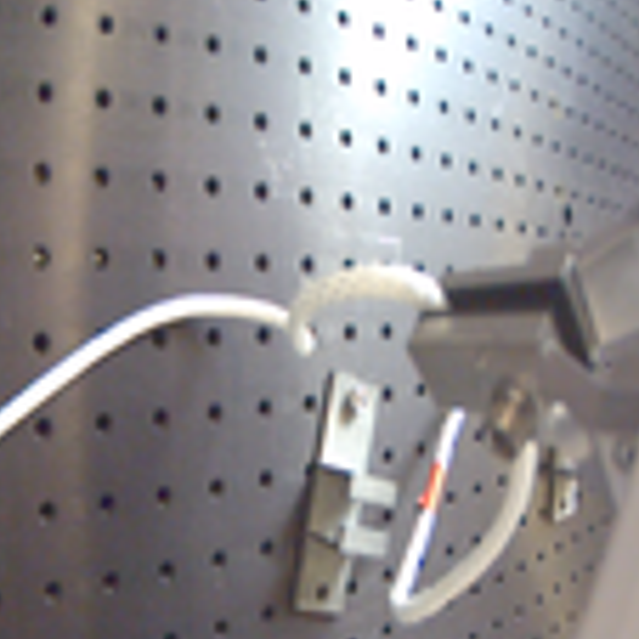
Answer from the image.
Now find how far the point at 477,455 is from the point at 506,166. (in cm)
around 14.2 centimeters
Find any fixture and give the pixel.
347,500
the depth at the point at 568,183? (in cm)
around 42.1 centimeters
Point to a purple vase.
not in view
